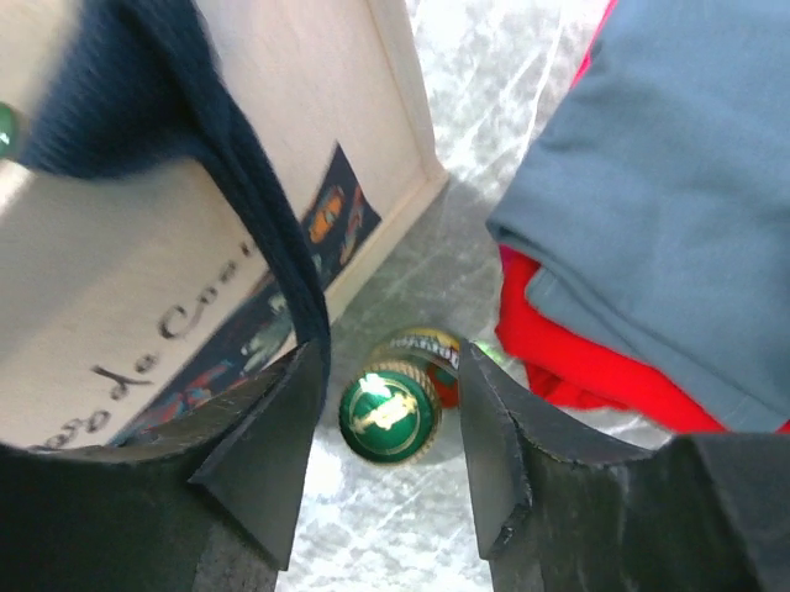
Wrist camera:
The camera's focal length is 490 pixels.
the green cap @ 390,410 aperture needed (centimeters) = 3
